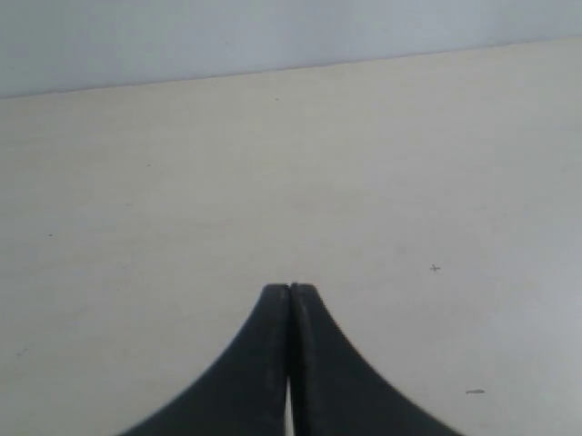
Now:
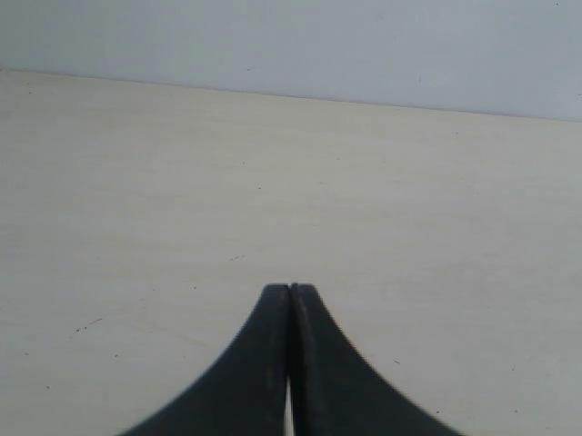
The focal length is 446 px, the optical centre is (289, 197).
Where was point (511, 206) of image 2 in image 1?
[335, 179]
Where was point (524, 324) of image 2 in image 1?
[355, 321]
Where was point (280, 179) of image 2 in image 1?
[76, 215]
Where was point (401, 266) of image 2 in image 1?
[228, 291]
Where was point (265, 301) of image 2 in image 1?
on the gripper
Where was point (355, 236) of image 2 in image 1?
[174, 268]
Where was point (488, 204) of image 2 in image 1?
[313, 183]
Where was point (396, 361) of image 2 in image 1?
hidden
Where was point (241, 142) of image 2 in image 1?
[20, 173]
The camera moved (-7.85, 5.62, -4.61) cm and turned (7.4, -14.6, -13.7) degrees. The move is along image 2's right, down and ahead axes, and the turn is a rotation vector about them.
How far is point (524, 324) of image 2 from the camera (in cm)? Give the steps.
In image 1: (355, 321)
Lens distortion: small
Without the rotation = (355, 321) rotated by (-7.4, 14.6, 13.7) degrees = (440, 425)
Shift in y = 425 − 324 = 101 px
Pixels from centre = 425 − 197 = 228 px
Depth = (focal length × move down − pixels from centre × move ahead) / shift = (446 × 5.62 − 228 × (-4.61)) / 101 = (2506.52 − (-1051.08)) / 101 = 3557.6 / 101 = 35.2 cm
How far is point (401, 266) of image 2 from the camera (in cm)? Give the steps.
In image 1: (228, 291)
Lens distortion: small
Without the rotation = (228, 291) rotated by (-7.4, 14.6, 13.7) degrees = (313, 348)
Shift in x = 313 − 401 = -88 px
Pixels from centre = 313 − 289 = 24 px
Depth = (focal length × move right − pixels from centre × move ahead) / shift = (446 × (-7.85) − 24 × (-4.61)) / (-88) = (-3501.1 − (-110.64)) / (-88) = -3390.46 / (-88) = 38.5 cm
